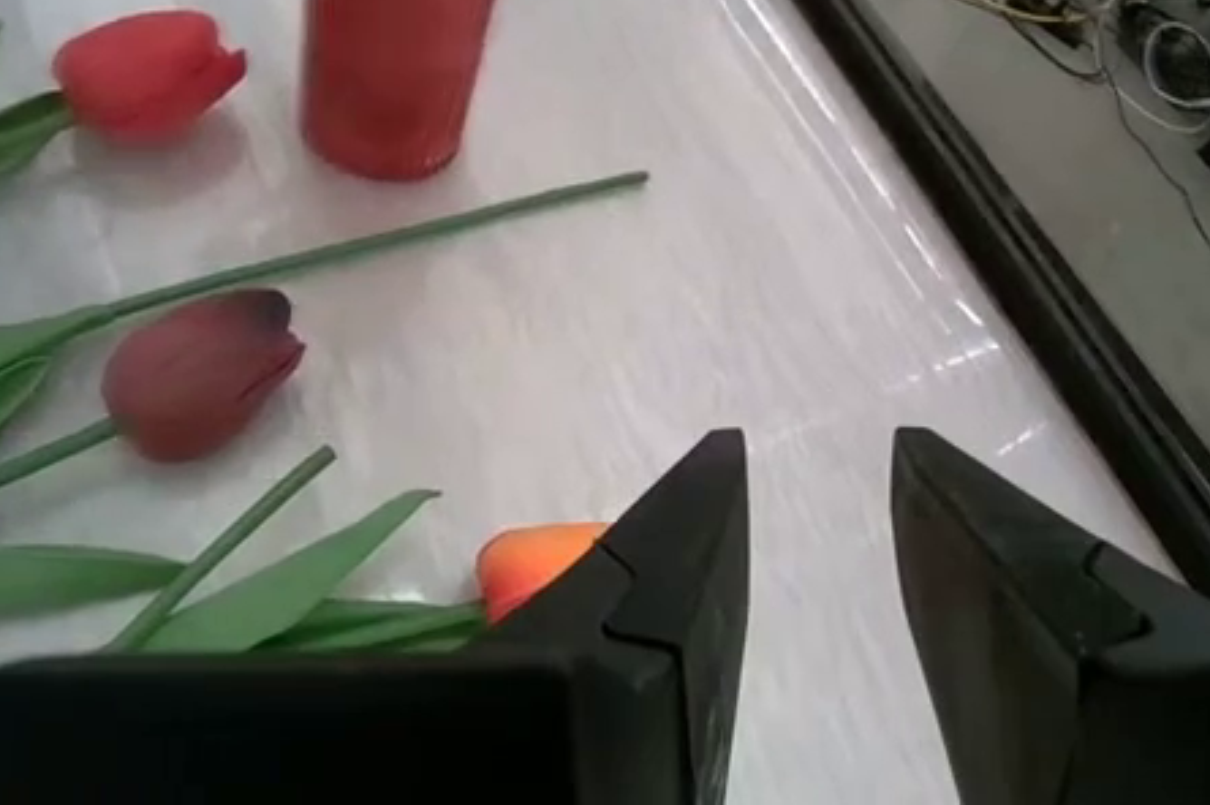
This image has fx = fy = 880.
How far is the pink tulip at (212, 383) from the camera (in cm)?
21.5
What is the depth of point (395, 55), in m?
0.246
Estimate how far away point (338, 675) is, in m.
0.034
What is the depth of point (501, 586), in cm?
21.6
